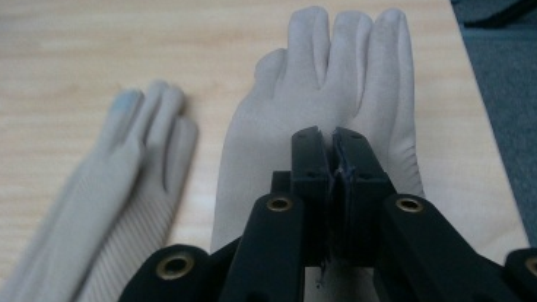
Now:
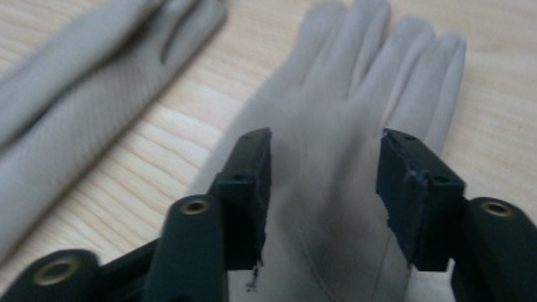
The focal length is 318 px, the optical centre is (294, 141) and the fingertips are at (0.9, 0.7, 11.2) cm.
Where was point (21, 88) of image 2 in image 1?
[51, 264]
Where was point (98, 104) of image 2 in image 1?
[130, 247]
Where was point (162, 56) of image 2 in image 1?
[164, 185]
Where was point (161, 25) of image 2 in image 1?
[153, 160]
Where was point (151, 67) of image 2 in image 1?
[158, 199]
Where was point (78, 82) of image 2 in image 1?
[107, 237]
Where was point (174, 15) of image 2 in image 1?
[160, 148]
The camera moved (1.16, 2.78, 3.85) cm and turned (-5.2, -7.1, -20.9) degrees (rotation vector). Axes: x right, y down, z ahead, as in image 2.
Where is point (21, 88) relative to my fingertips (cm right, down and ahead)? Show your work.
Match in image 1: (51, 264)
Lens distortion: small
With the camera's turn undone = (51, 264) rotated by (5.2, 7.1, 20.9) degrees = (92, 146)
Shift in x = 92 − 21 = 71 px
Pixels from centre = 92 − 294 = -202 px
Depth = (focal length × move right − pixels from centre × move ahead) ÷ shift = (318 × 1.16 − (-202) × 3.85) ÷ 71 = (368.88 − (-777.7)) ÷ 71 = 1146.58 ÷ 71 = 16.1 cm
Right of the camera ≈ -14.0 cm
Down from the camera ≈ -2.7 cm
Offset = (right, down, depth) − fingertips = (-14.0, -2.7, 16.1) − (0.9, 0.7, 11.2) = (-14.9, -3.4, 4.9) cm
Would closing now pinch that exact spot? no
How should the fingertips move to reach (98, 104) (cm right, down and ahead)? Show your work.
Match in image 1: (130, 247)
Lens distortion: small
With the camera's turn undone = (130, 247) rotated by (5.2, 7.1, 20.9) degrees = (159, 158)
Shift in x = 159 − 98 = 61 px
Pixels from centre = 159 − 294 = -135 px
Depth = (focal length × move right − pixels from centre × move ahead) ÷ shift = (318 × 1.16 − (-135) × 3.85) ÷ 61 = (368.88 − (-519.75)) ÷ 61 = 888.63 ÷ 61 = 14.6 cm
Right of the camera = (x − centre x) × depth ÷ focal length = (98 − 294) × 14.6 ÷ 318 = -9.0 cm
Down from the camera = (y − centre y) × depth ÷ focal length = (104 − 141) × 14.6 ÷ 318 = -1.7 cm
Offset = (right, down, depth) − fingertips = (-9.0, -1.7, 14.6) − (0.9, 0.7, 11.2) = (-9.9, -2.4, 3.4) cm
Would closing now pinch that exact spot? no
